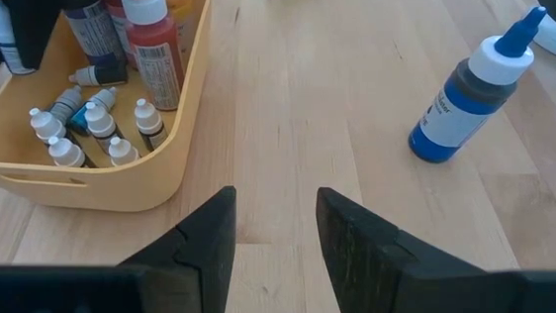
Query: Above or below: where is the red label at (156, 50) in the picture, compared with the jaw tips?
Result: The red label at (156, 50) appears above the jaw tips in the picture.
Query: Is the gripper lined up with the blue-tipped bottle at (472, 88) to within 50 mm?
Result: no
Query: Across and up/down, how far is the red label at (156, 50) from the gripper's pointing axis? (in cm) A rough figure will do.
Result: It's 7 cm to the left and 4 cm up.
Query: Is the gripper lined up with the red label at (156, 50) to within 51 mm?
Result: no
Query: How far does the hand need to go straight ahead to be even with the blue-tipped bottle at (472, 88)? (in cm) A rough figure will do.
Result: I'd say 9 cm.
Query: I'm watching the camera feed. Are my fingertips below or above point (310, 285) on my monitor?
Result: In the photo, the fingertips are above point (310, 285).
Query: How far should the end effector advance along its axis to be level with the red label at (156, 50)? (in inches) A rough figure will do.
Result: 5 in ahead.
